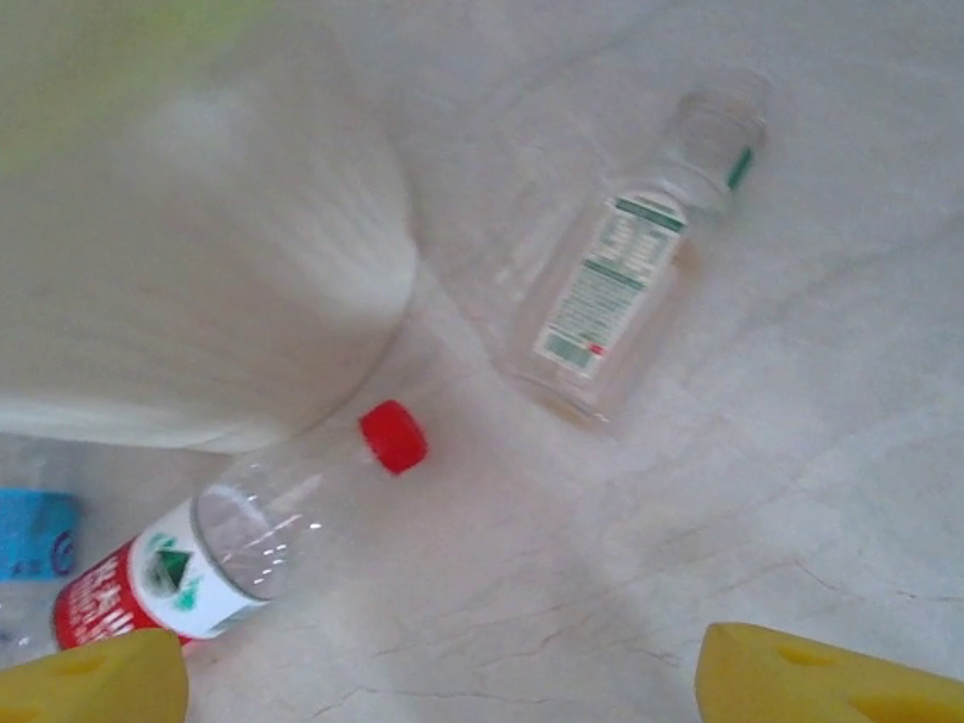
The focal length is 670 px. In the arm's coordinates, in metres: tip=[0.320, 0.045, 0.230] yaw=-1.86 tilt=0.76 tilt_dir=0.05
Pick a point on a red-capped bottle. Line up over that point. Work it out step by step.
Red-capped bottle: at (252, 528)
Where the gripper would land: (587, 603)
Offset right in the image ≈ -0.143 m
Offset up in the image ≈ 0.035 m
Image right, in the arm's axes = (cos(yaw), sin(yaw)) = (cos(-1.86), sin(-1.86)) = (-0.285, -0.958)
Image up, in the arm's axes = (-sin(yaw), cos(yaw)) = (0.958, -0.285)
Move = offset right × image right + offset up × image up = -0.143 × (-0.285, -0.958) + 0.035 × (0.958, -0.285) = (0.074, 0.127) m
Goal = tip + move = (0.320, 0.045) + (0.074, 0.127) = (0.394, 0.172) m
Distance to move = √(0.074² + 0.127²) = 0.147 m
Already lined up (within 0.02 m)? 0.147 ≥ 0.02, so no
